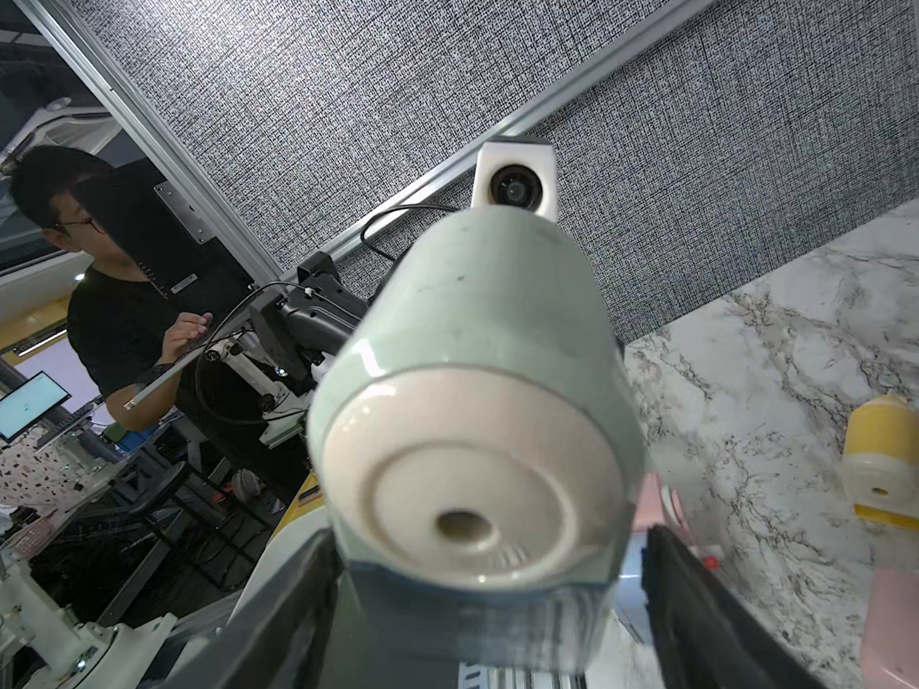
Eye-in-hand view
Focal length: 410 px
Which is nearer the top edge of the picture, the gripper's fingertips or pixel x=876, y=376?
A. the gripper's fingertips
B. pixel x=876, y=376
B.

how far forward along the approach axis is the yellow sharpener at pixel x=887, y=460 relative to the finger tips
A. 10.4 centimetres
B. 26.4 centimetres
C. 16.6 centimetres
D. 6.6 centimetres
C.

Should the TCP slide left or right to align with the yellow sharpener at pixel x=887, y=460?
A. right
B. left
A.

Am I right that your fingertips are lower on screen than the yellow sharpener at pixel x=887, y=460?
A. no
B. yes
B.

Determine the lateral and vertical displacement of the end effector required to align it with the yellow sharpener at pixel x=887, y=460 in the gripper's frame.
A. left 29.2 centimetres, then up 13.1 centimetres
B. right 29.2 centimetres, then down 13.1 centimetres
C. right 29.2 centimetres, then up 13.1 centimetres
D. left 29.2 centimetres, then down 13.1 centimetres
B.

